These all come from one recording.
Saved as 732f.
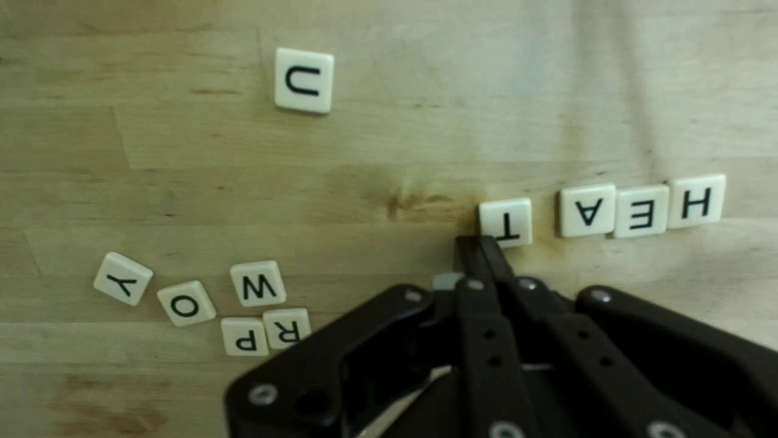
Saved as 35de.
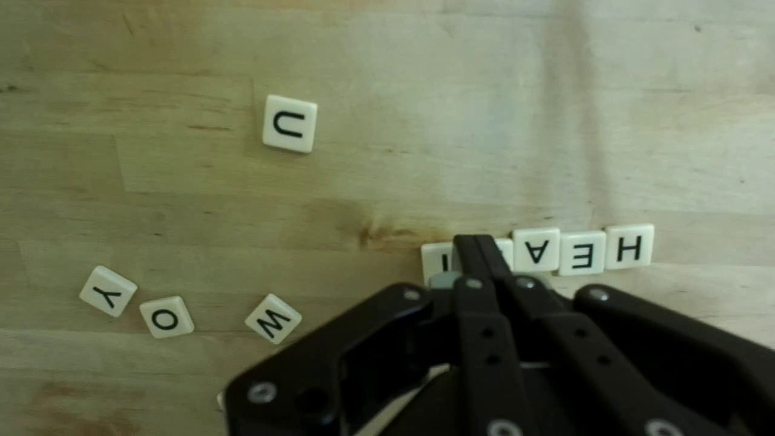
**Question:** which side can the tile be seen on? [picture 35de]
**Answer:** left

